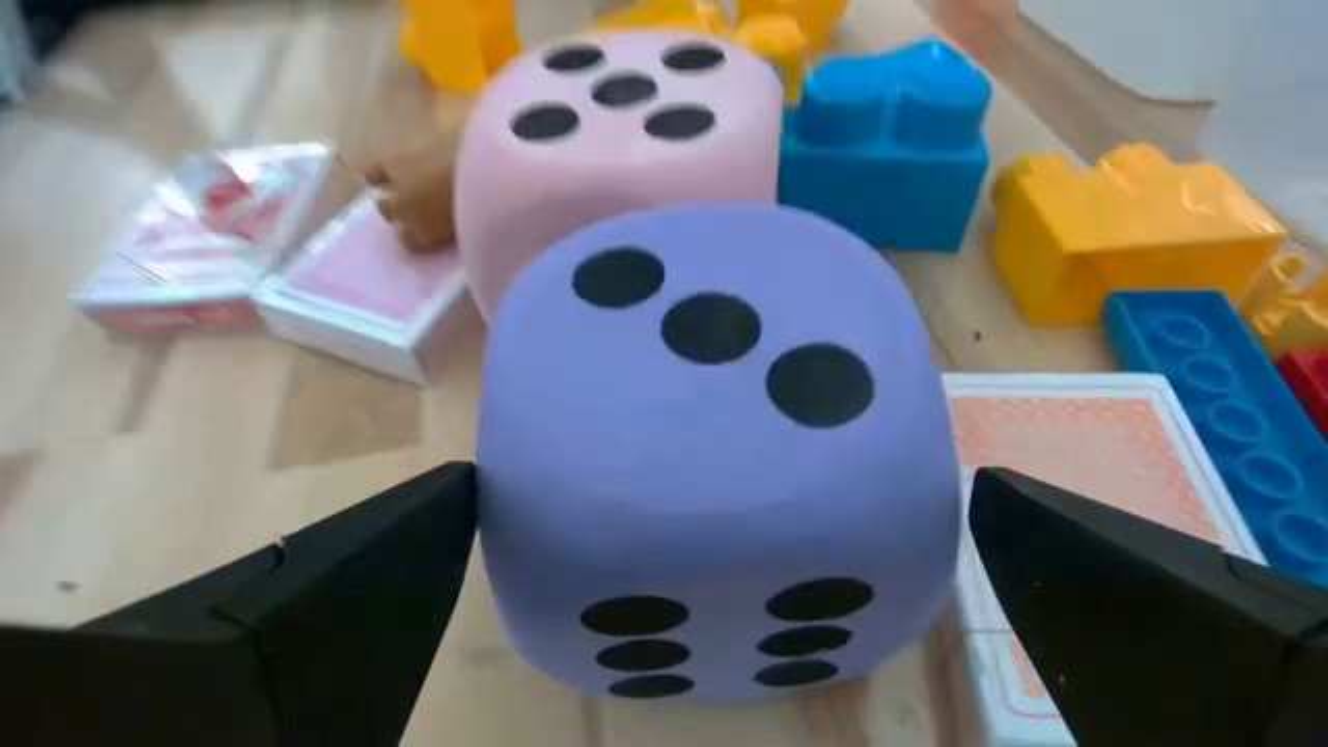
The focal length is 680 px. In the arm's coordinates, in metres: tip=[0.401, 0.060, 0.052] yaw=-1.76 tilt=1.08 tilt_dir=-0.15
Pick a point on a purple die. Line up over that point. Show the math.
Purple die: at (706, 395)
Spot straight below the gripper: (730, 491)
Error right in the image ≈ -0.003 m
Error up in the image ≈ 0.004 m
Image right, in the arm's axes = (cos(yaw), sin(yaw)) = (cos(-1.76), sin(-1.76)) = (-0.188, -0.982)
Image up, in the arm's axes = (-sin(yaw), cos(yaw)) = (0.982, -0.188)
Move = error right × image right + error up × image up = -0.003 × (-0.188, -0.982) + 0.004 × (0.982, -0.188) = (0.004, 0.002) m
Target = tip + move = (0.401, 0.060) + (0.004, 0.002) = (0.405, 0.062) m
Distance to move = √(0.004² + 0.002²) = 0.004 m
Lined up to begin with (within 0.02 m)? 0.004 < 0.02, so yes
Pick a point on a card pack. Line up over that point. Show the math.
Card pack: at (1080, 449)
Spot straight below the gripper: (730, 491)
Error right in the image ≈ 0.087 m
Error up in the image ≈ 0.036 m
Image right, in the arm's axes = (cos(yaw), sin(yaw)) = (cos(-1.76), sin(-1.76)) = (-0.188, -0.982)
Image up, in the arm's axes = (-sin(yaw), cos(yaw)) = (0.982, -0.188)
Move = error right × image right + error up × image up = 0.087 × (-0.188, -0.982) + 0.036 × (0.982, -0.188) = (0.019, -0.092) m
Target = tip + move = (0.401, 0.060) + (0.019, -0.092) = (0.420, -0.032) m
Distance to move = √(0.019² + (-0.092)²) = 0.094 m
Lined up to begin with (within 0.02 m)? 0.094 ≥ 0.02, so no
